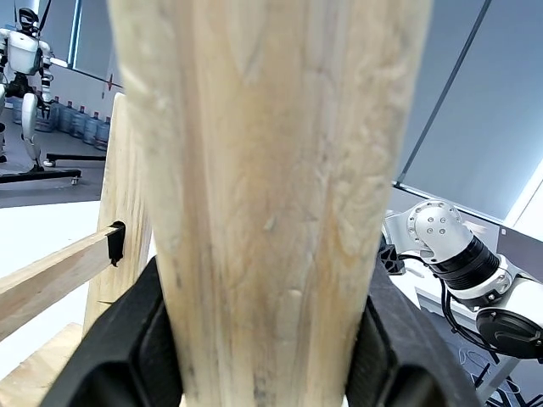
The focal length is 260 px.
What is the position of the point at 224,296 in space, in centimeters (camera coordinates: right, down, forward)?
(-1.0, 1.6, 5.4)

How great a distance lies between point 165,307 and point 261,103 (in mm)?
48

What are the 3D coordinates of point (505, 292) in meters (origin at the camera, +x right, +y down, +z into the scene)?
(0.275, 0.084, 0.301)

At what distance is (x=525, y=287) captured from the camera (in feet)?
0.970

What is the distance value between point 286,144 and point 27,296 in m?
0.164

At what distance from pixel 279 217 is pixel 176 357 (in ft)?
0.145

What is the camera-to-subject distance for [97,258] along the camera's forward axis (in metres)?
0.178

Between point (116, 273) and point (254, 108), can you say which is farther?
point (116, 273)

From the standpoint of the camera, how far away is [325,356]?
6.0 cm

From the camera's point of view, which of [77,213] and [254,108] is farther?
[77,213]

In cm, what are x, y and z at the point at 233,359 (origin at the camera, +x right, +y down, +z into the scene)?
(-0.9, 3.2, 6.0)

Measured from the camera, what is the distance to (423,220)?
1.010 feet

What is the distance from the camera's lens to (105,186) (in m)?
0.195

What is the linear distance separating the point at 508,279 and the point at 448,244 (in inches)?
3.11

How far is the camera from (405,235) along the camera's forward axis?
327mm

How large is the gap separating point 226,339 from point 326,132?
0.048m

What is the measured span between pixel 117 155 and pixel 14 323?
11.9 centimetres

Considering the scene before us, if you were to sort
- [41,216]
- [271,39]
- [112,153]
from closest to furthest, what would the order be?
[271,39], [112,153], [41,216]

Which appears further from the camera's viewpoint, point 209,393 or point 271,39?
point 209,393

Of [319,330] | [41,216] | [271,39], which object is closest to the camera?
[271,39]

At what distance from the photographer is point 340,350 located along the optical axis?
0.060m

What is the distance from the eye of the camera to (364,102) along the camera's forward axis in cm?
3.9

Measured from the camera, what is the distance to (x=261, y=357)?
0.060 m
